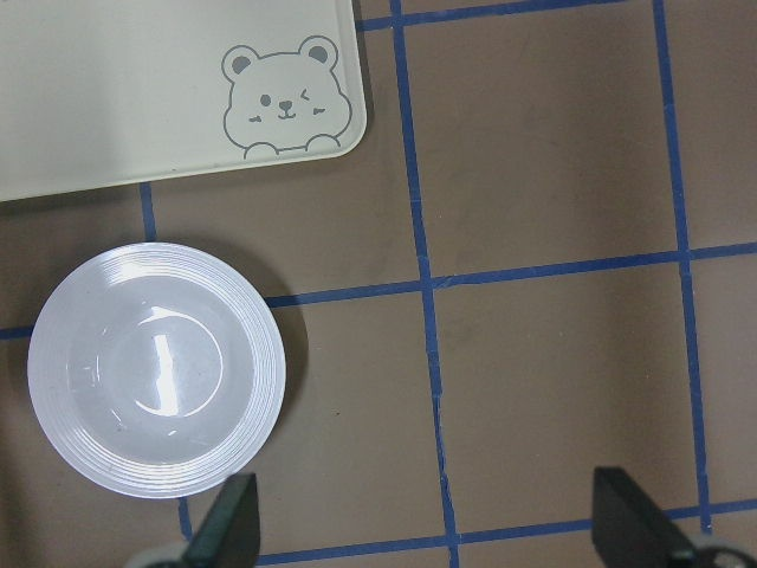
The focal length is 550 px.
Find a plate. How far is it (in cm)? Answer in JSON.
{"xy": [156, 352], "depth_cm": 49.9}
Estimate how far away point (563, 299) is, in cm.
50.3
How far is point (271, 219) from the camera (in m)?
0.501
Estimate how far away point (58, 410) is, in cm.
47.8
